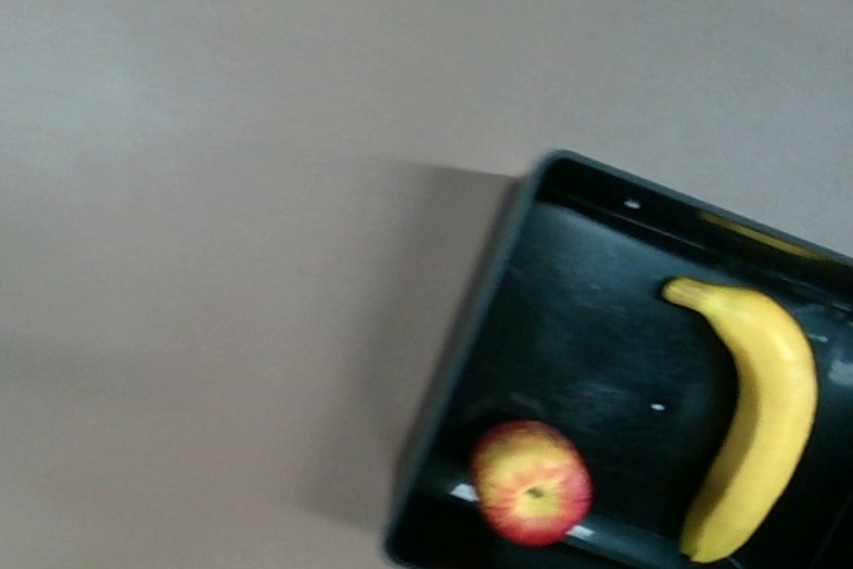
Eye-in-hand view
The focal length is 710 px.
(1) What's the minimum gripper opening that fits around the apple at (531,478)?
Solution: It's about 2.7in across.
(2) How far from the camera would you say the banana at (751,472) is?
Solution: 17.4in.
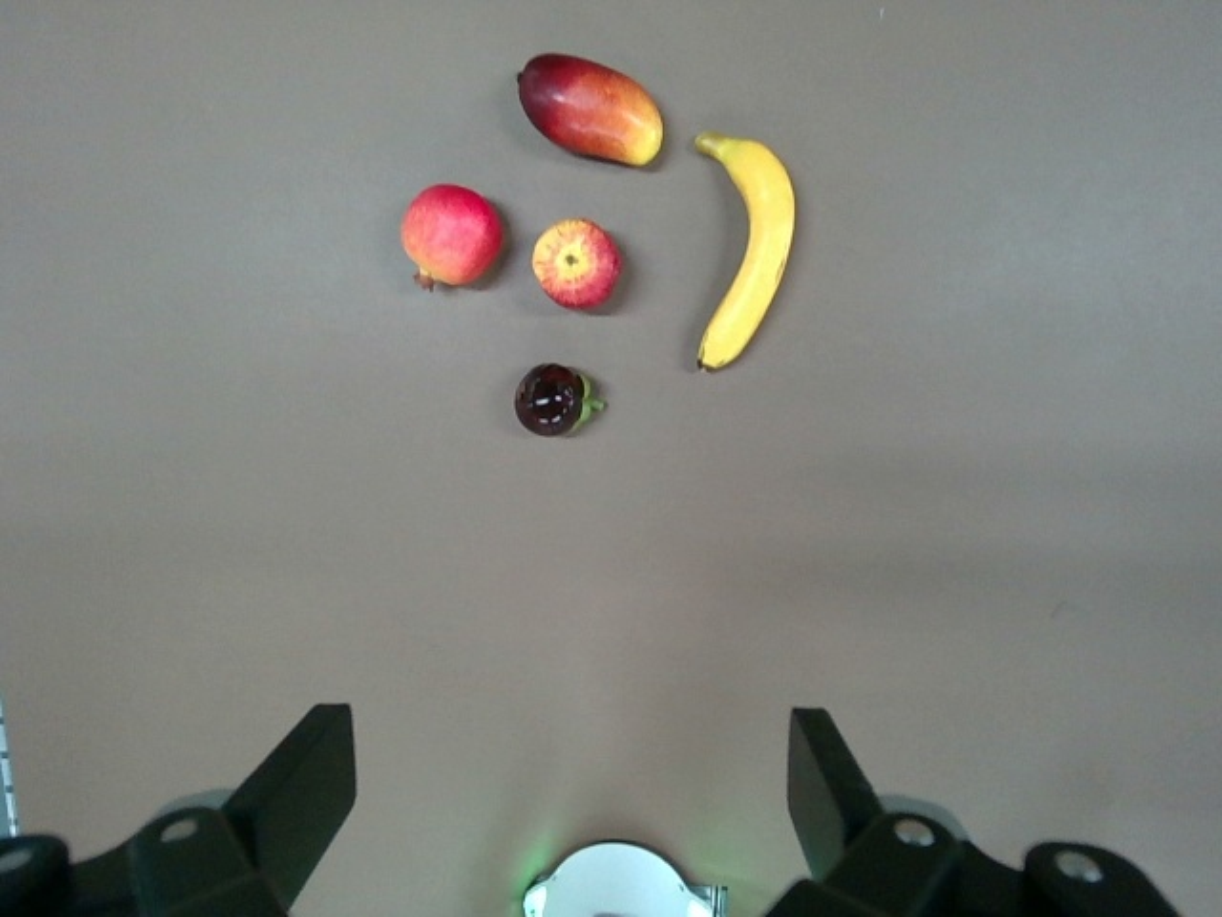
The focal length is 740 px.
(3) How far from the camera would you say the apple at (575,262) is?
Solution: 22.8in.
